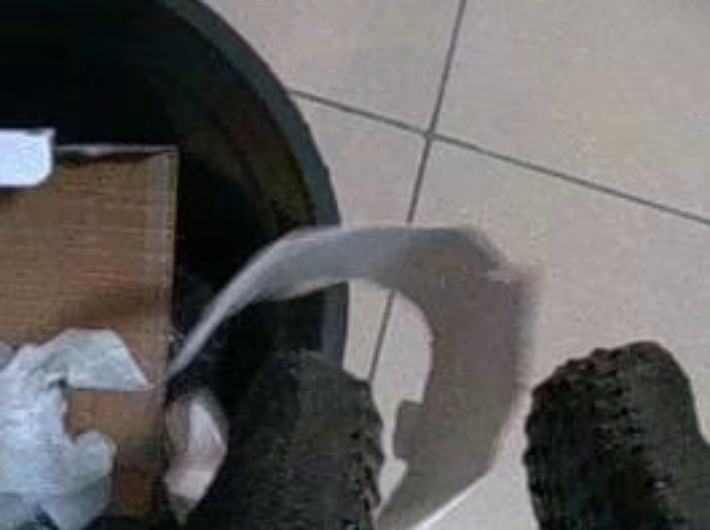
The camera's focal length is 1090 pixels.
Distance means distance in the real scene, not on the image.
The distance separating pixel x=529, y=124 and pixel x=22, y=17 is roughly 13.6 inches.
The distance from the camera to pixel x=293, y=309 comes out to 14.9 inches.
The distance between the lens and pixel x=529, y=124 is 25.3 inches.
Pixel x=79, y=386 has a depth from the camera of 16.8 inches.
